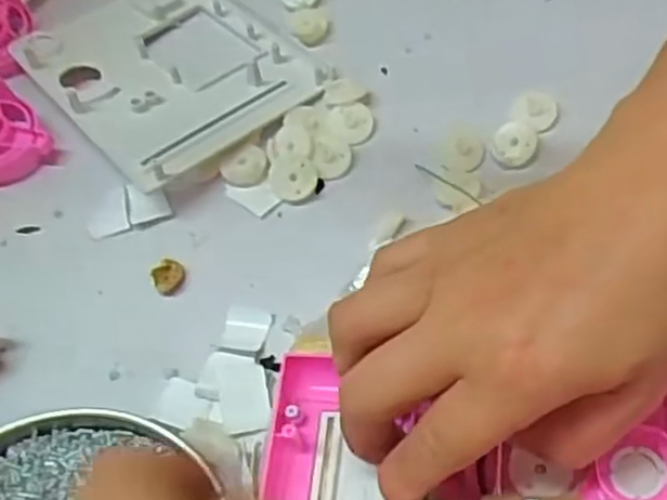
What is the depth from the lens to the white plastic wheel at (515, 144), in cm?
37.6
